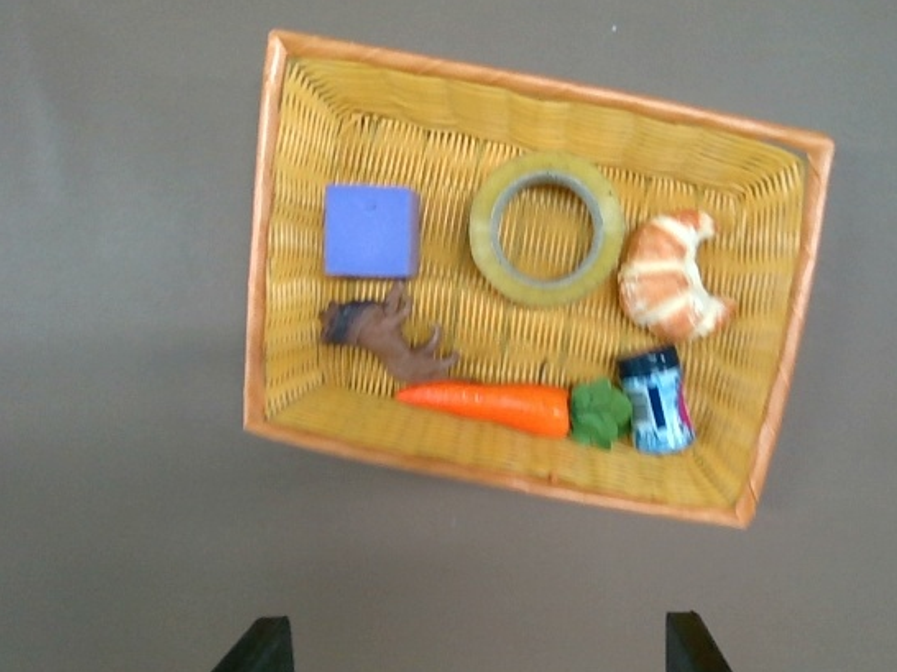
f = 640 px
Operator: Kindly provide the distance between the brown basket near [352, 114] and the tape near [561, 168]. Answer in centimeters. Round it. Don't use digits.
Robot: sixteen centimetres
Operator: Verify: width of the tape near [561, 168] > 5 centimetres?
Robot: yes
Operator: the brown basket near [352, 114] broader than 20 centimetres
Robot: yes
